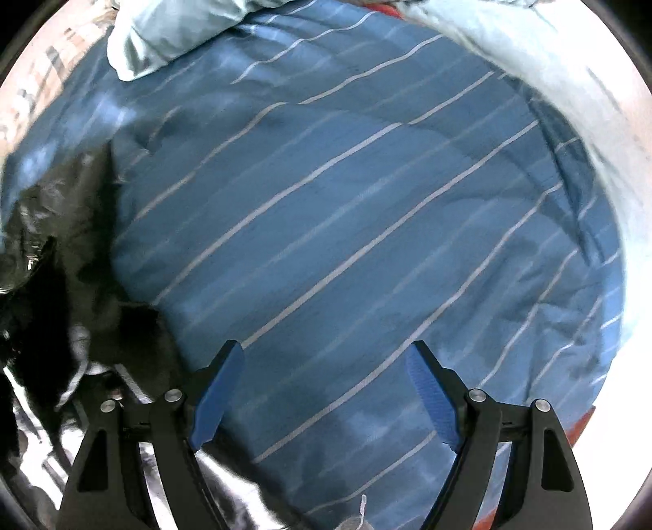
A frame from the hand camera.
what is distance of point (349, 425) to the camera approx. 0.143 m
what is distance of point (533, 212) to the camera approx. 0.161 m
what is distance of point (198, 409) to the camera approx. 0.064 m
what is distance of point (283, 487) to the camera approx. 0.134 m
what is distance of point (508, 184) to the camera approx. 0.165 m
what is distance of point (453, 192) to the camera approx. 0.164 m
